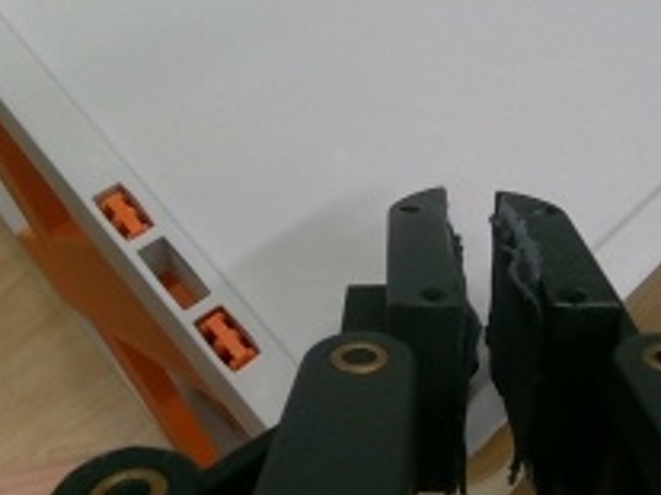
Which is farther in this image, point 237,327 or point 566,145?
point 566,145

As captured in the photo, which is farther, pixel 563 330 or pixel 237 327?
pixel 237 327

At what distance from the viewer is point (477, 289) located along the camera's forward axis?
3.86 inches

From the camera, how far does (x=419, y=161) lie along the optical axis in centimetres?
11.8

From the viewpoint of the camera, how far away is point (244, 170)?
12.1cm

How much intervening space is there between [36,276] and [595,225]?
23.7cm

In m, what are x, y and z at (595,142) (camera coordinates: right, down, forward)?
(0.052, -0.021, 0.131)

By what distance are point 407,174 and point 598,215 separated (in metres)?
0.038

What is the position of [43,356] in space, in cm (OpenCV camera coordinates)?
(-10.8, 4.1, 27.5)

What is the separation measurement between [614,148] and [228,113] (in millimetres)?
74

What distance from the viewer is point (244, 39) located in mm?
135

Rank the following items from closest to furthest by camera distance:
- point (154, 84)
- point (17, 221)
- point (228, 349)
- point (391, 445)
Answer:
1. point (391, 445)
2. point (228, 349)
3. point (154, 84)
4. point (17, 221)

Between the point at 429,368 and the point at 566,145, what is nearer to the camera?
the point at 429,368

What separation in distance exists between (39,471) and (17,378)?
3.8 cm

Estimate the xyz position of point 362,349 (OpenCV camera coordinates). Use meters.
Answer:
(0.004, 0.011, 0.075)

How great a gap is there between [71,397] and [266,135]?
0.599 ft

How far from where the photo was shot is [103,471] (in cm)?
6.4

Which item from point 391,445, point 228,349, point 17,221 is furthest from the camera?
point 17,221

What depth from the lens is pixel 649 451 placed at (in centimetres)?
6.2

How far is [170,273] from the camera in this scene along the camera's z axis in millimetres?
114

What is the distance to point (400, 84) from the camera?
0.439ft

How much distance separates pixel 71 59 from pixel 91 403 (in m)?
0.172

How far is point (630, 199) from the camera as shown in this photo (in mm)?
125
